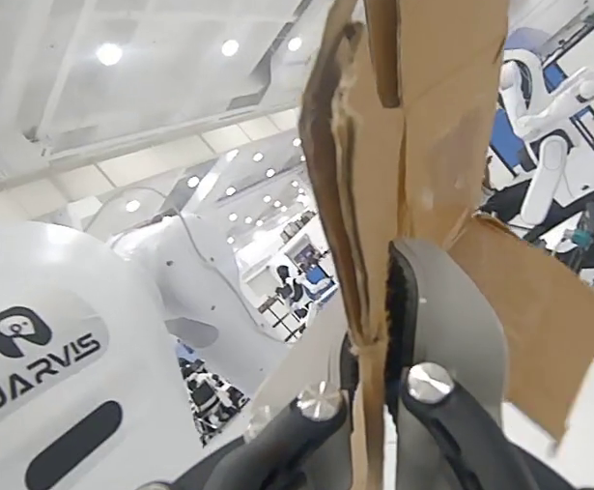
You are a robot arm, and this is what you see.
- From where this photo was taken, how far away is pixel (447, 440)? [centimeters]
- 7.4 cm
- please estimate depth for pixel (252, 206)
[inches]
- 256.5 in
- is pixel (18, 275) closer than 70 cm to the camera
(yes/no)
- yes
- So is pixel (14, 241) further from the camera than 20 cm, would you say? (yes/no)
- yes
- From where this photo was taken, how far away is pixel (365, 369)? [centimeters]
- 9.7 cm
